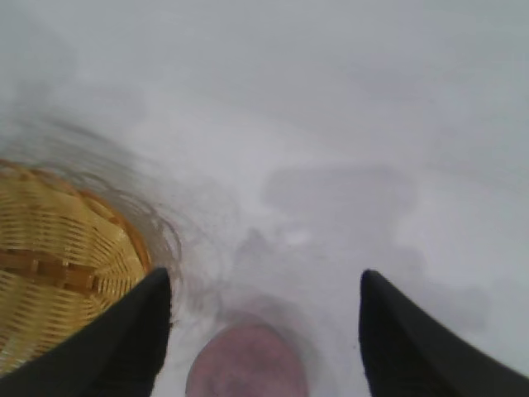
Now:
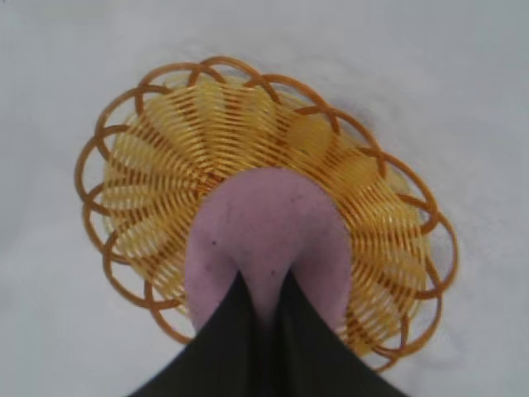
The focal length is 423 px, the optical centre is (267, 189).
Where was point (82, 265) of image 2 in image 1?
out of view
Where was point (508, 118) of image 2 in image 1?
[212, 138]
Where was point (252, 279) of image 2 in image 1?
moved
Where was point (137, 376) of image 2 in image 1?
out of view
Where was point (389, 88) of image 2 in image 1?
[120, 144]
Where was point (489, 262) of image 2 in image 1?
[233, 257]
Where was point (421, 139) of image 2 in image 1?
[153, 175]
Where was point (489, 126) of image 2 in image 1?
[200, 149]
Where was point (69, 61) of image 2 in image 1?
out of view
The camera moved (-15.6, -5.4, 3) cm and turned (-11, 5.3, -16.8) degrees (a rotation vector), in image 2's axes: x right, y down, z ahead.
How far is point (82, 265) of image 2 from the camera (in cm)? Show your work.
Match in image 1: out of view, so can't triangulate
Depth ≈ 23.1 cm
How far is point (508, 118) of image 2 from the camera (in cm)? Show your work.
Match in image 1: (212, 138)
Lens distortion: small
Corrected for the turn = (212, 138) rotated by (11, -5.3, 16.8) degrees = (199, 31)
Parallax in x = 199 − 508 = -309 px
Pixels from centre = 199 − 267 = -68 px
Depth = (focal length × move right − pixels from centre × move ahead) ÷ parallax = (423 × (-15.6) − (-68) × 3) ÷ (-309) = (-6598.8 − (-204)) ÷ (-309) = -6394.8 ÷ (-309) = 20.7 cm
